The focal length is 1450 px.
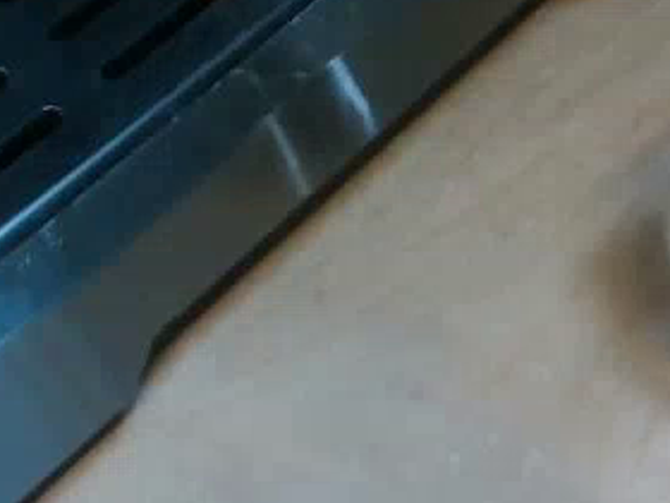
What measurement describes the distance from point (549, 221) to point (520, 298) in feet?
0.076

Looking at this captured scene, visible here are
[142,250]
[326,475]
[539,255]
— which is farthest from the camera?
[539,255]

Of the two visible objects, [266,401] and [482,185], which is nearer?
[266,401]

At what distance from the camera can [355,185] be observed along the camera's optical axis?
1.141ft

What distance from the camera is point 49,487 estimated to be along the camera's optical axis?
300 mm

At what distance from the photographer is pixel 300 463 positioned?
0.304 meters

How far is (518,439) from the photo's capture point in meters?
0.307

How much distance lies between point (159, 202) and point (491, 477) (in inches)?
3.55

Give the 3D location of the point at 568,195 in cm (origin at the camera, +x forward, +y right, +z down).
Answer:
(34.6, 5.5, -1.3)

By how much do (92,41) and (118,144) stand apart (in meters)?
0.027

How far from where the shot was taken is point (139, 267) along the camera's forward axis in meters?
0.281

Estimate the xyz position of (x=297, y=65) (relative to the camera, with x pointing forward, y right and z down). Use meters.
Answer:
(0.299, -0.008, -0.038)

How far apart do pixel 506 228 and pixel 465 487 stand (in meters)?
0.069

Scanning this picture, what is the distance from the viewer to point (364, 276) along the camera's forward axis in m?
0.332

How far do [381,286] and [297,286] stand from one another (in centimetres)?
1.9

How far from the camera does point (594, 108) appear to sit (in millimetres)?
362

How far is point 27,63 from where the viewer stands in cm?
29.3

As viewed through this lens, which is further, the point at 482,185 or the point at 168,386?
the point at 482,185

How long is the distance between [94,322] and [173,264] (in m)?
0.021

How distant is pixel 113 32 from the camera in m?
0.298

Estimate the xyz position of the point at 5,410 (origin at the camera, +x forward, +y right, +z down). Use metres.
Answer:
(0.267, -0.061, 0.029)

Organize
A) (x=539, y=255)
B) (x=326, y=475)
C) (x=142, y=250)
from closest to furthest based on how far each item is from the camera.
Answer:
(x=142, y=250) → (x=326, y=475) → (x=539, y=255)
